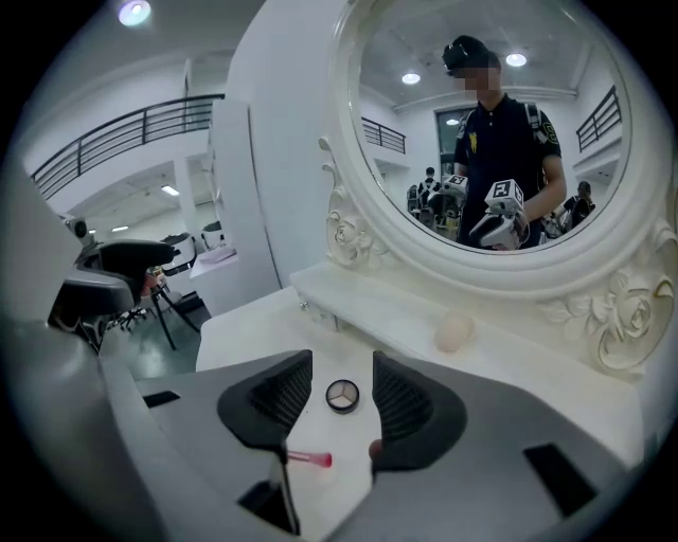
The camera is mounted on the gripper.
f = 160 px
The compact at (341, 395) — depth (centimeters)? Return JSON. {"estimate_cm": 20.1}
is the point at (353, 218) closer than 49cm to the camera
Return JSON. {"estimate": true}
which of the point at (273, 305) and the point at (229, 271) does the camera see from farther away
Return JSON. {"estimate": "point at (229, 271)"}
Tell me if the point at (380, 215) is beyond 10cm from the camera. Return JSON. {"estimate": true}
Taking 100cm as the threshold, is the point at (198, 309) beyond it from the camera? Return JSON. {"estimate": true}
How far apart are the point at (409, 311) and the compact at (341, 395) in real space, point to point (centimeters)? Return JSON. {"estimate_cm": 16.6}
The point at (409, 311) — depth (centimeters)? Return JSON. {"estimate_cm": 24.5}
